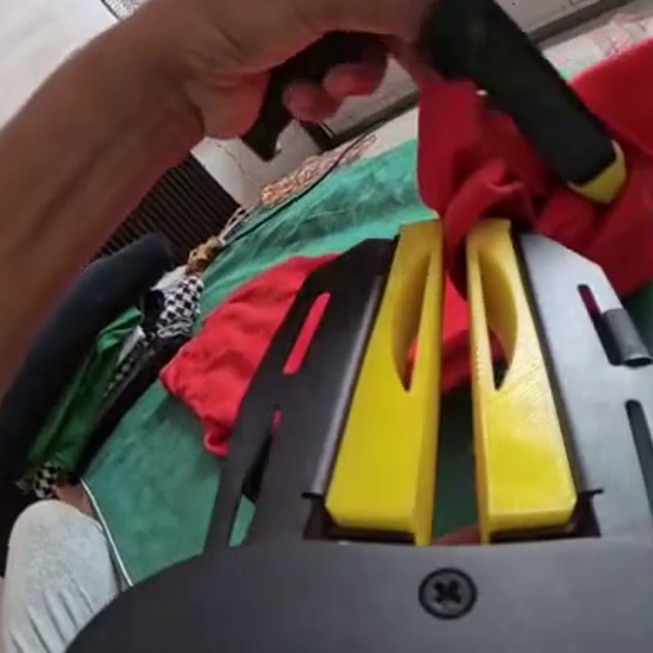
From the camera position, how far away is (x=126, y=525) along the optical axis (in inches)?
27.91

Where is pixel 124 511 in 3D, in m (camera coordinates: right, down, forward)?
(-0.340, 0.304, 0.750)

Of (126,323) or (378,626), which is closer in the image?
(378,626)

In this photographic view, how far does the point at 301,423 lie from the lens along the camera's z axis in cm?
7.9

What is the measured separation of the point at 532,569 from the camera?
0.049m

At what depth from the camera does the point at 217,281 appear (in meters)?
1.326

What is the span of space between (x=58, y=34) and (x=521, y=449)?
2.177 m

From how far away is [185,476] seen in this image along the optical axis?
67.5 centimetres

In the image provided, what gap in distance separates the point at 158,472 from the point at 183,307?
19.51 inches

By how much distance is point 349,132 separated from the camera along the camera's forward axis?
6.524 feet

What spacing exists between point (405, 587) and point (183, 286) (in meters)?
1.185

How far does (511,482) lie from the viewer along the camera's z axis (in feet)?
0.210

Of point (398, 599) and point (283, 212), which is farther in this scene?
point (283, 212)

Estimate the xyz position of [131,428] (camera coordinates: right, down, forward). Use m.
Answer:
(-0.410, 0.217, 0.981)

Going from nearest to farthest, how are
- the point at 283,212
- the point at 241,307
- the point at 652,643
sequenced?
the point at 652,643
the point at 241,307
the point at 283,212

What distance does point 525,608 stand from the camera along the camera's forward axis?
0.152ft

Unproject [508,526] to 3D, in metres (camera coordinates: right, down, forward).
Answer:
(0.023, 0.029, 0.061)

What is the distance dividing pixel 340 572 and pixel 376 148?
119.6 cm

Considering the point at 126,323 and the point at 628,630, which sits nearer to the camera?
the point at 628,630

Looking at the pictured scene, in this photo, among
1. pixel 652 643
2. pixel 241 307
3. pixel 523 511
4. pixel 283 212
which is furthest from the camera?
pixel 283 212

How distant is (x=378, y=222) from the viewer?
0.834m

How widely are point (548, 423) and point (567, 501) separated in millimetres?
13

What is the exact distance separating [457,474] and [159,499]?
0.503 metres
